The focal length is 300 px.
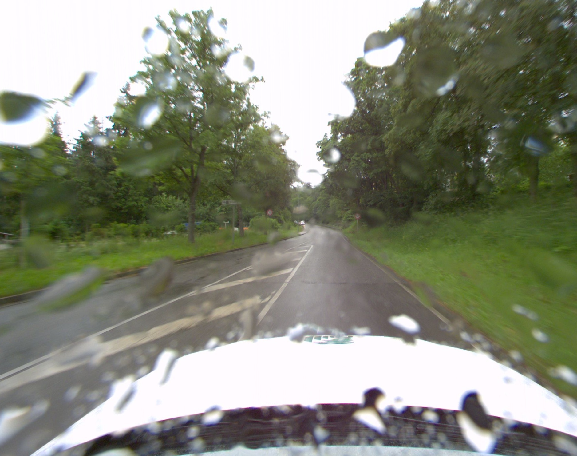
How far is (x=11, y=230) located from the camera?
1460 centimetres

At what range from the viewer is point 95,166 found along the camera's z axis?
49771 millimetres

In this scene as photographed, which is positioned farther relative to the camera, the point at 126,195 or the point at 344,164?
the point at 126,195

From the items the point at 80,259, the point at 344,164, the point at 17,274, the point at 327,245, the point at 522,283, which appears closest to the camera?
the point at 522,283

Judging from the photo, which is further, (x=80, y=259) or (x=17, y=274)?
(x=80, y=259)

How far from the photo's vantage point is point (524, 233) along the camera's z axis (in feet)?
26.3

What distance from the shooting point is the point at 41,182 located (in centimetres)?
969

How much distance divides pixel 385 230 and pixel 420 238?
15578 millimetres

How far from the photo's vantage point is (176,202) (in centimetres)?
5632

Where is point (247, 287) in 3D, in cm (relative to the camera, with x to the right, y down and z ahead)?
(-96, 144, 751)

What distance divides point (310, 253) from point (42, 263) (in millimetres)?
10251

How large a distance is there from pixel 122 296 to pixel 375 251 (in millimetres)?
11476

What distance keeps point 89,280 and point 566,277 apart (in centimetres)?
1122

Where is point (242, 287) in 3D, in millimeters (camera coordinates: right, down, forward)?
(-1084, 1441, 7630)

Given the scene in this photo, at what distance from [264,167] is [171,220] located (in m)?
30.6

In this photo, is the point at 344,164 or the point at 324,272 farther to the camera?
the point at 344,164

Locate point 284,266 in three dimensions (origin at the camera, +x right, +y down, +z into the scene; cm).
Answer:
(-6, 142, 1120)

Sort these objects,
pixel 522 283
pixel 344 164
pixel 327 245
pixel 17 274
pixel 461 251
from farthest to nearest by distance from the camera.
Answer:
pixel 344 164 → pixel 327 245 → pixel 461 251 → pixel 17 274 → pixel 522 283

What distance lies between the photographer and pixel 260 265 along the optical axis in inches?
451

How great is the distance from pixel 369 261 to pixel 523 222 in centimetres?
543

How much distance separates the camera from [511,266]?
22.1ft

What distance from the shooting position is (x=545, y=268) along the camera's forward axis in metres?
5.92

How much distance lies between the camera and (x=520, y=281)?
5.61 metres
